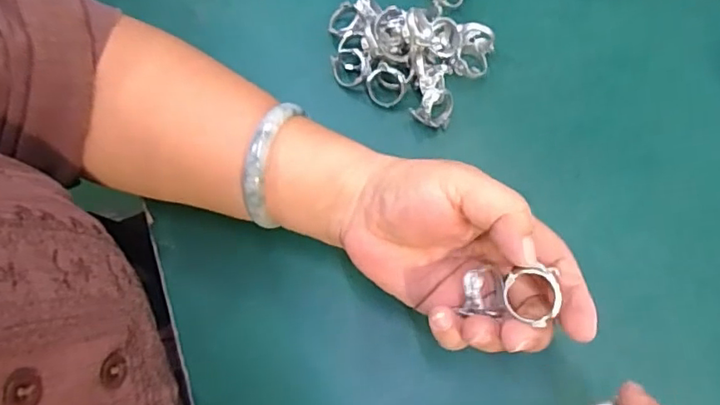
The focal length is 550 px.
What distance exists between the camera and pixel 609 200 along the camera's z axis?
0.34 meters

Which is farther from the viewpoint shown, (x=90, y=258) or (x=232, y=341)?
(x=232, y=341)

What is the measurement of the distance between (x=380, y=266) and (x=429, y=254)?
0.03 meters

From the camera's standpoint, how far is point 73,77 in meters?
0.28

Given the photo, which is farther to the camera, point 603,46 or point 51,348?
point 603,46

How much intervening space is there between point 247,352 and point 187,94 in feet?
0.47

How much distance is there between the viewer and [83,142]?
0.29m

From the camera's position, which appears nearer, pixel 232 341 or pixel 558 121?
pixel 232 341

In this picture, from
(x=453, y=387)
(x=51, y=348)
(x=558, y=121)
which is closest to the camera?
(x=51, y=348)

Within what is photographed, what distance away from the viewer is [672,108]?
0.37 metres

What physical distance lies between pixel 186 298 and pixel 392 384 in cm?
12.7

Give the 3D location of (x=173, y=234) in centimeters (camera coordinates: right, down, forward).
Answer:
(-11.0, 1.9, 33.7)

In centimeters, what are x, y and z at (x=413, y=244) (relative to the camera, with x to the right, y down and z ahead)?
(2.6, 2.0, 26.6)

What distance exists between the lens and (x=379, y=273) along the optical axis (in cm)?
27.9

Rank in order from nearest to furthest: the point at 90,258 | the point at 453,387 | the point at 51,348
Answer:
the point at 51,348, the point at 90,258, the point at 453,387

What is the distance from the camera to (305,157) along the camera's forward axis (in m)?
0.28

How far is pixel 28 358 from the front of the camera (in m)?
0.20

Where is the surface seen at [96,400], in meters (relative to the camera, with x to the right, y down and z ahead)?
(-0.103, 0.078, 0.227)

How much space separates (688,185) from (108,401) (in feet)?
1.13

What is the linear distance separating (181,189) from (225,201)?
0.086 ft

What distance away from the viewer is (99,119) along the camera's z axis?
0.29 m

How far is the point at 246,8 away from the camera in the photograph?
40.0 centimetres
